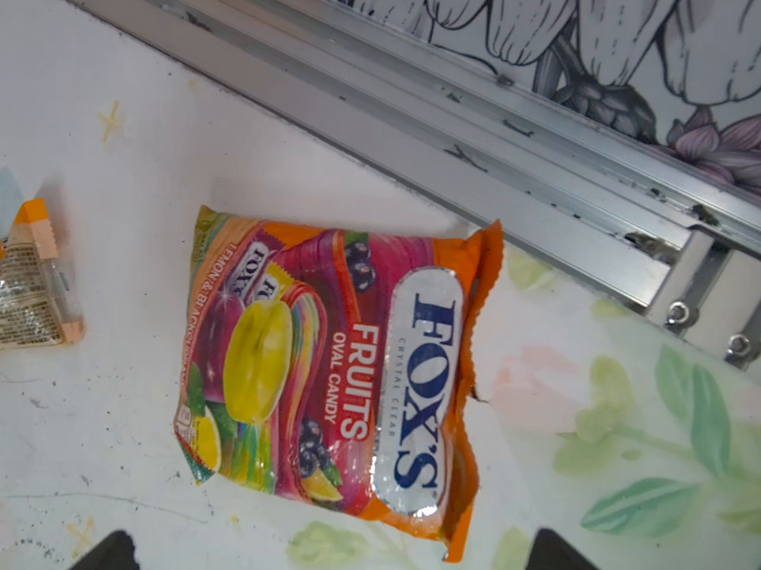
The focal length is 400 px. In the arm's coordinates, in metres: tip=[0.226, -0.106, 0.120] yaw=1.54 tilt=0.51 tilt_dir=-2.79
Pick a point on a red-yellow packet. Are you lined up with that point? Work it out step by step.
Red-yellow packet: at (327, 376)
Spot straight below the gripper: (361, 456)
Gap right in the picture ≈ -0.015 m
Gap up in the picture ≈ 0.031 m
Picture right, in the arm's axes = (cos(yaw), sin(yaw)) = (cos(1.54), sin(1.54)) = (0.031, 1.000)
Picture up, in the arm's axes = (-sin(yaw), cos(yaw)) = (-1.000, 0.031)
Move = gap right · picture right + gap up · picture up = -0.015 · (0.031, 1.000) + 0.031 · (-1.000, 0.031) = (-0.031, -0.014) m
Goal = tip + move = (0.226, -0.106) + (-0.031, -0.014) = (0.195, -0.120) m
Distance to move = √((-0.031)² + (-0.014)²) = 0.034 m
Lined up (within 0.02 m)? 0.034 ≥ 0.02, so no
